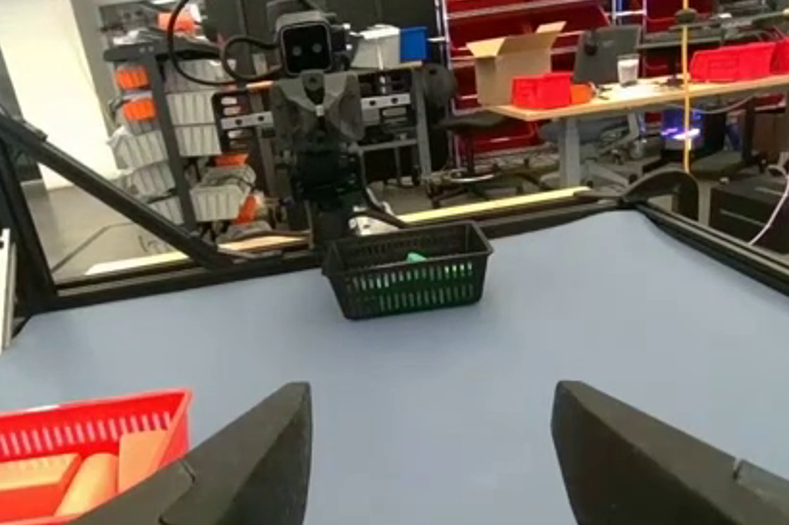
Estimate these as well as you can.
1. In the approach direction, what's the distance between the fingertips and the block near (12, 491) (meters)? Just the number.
0.183
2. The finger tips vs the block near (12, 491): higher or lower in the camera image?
higher
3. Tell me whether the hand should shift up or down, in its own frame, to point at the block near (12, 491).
down
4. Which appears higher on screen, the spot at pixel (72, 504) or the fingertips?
the fingertips
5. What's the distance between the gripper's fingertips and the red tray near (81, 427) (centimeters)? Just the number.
32.3
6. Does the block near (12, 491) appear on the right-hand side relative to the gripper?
no
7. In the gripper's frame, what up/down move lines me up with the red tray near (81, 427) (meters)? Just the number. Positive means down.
0.146
